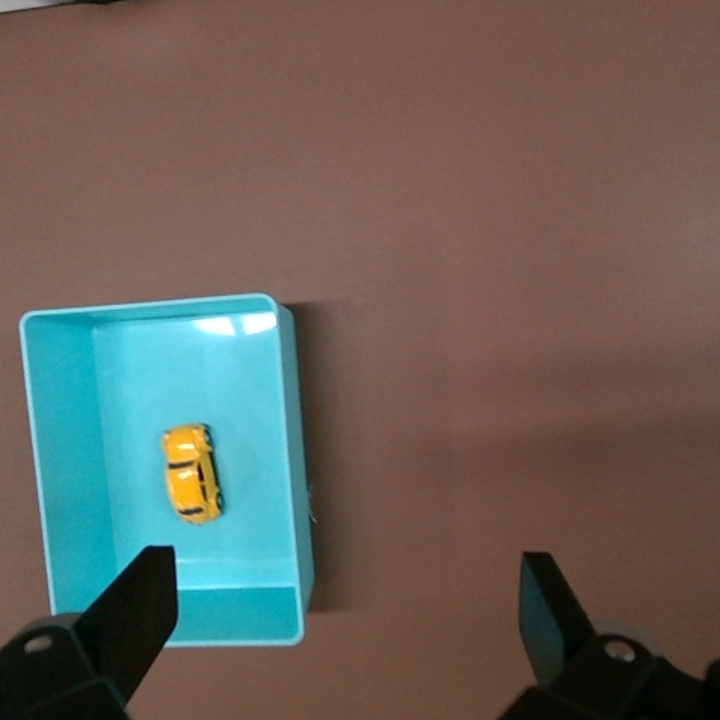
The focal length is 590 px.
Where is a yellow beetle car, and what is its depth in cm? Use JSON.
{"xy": [192, 479], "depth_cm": 59.7}
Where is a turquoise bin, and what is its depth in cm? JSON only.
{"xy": [118, 373], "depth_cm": 63.2}
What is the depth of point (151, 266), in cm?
62.1
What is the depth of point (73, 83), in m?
0.614
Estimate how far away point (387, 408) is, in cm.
61.2
